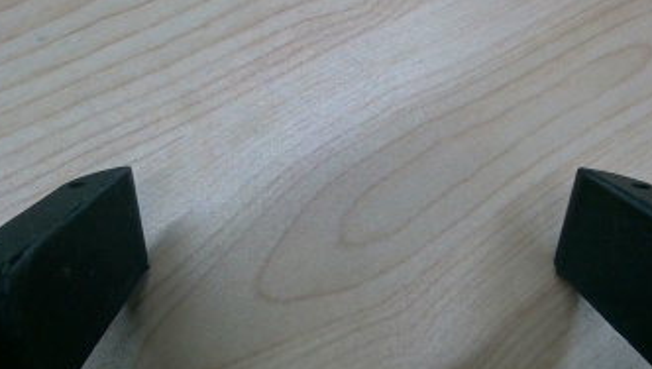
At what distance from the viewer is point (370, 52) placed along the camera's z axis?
0.118m

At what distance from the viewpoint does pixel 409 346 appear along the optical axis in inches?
3.44

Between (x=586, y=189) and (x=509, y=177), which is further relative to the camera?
(x=509, y=177)

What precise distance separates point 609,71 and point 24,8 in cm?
16.5

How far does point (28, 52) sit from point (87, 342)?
0.091m

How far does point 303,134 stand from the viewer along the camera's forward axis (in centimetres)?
10.7

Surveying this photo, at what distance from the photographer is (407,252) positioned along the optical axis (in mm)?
96

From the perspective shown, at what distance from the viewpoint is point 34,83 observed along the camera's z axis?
111 millimetres

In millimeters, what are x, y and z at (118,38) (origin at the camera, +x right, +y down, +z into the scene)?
(-57, -40, 118)

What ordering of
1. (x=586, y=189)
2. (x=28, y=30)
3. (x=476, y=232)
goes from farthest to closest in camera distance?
1. (x=28, y=30)
2. (x=476, y=232)
3. (x=586, y=189)

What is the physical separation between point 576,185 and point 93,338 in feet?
0.288

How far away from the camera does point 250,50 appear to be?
117mm

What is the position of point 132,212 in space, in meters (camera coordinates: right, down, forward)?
(-0.037, 0.005, 0.080)

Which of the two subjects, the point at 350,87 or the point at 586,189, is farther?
the point at 350,87

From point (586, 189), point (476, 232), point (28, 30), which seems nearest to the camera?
point (586, 189)

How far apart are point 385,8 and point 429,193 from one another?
5.8cm

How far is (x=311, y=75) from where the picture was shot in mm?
114

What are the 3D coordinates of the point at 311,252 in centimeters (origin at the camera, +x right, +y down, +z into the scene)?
(-0.3, 1.5, 9.5)

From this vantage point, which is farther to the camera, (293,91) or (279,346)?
(293,91)

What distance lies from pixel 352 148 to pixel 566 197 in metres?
0.053

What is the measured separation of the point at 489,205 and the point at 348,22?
6.4 cm

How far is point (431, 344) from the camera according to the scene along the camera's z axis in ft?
0.287

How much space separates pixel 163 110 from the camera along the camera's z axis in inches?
4.29
